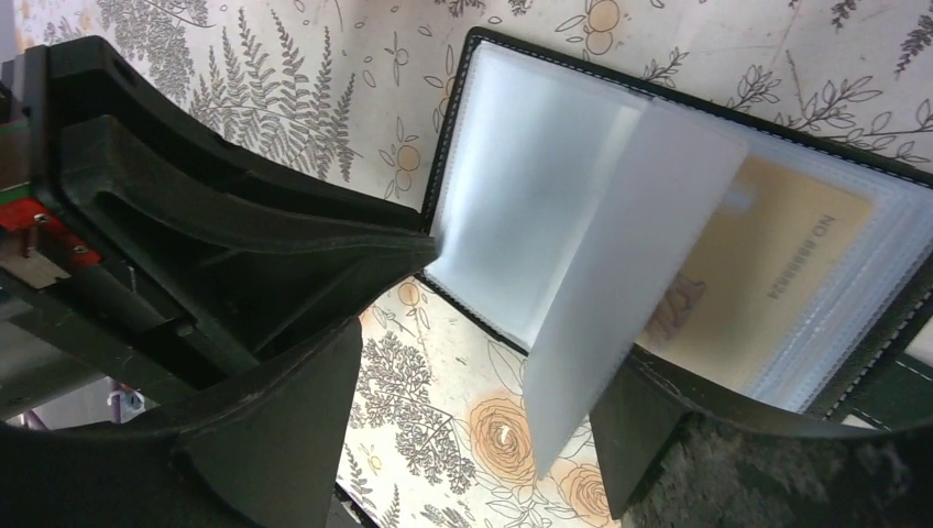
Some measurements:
Q: lateral offset of the gold card at (x=769, y=250) from the end effector's fingertips. Report lengths in mm. No need to be exact. Digits only. Positive means right.
87
By how much should the gripper move forward to bring its tips level with the gold card at (x=769, y=250)? Report lengths in mm. No need to be exact. Digits only.
10
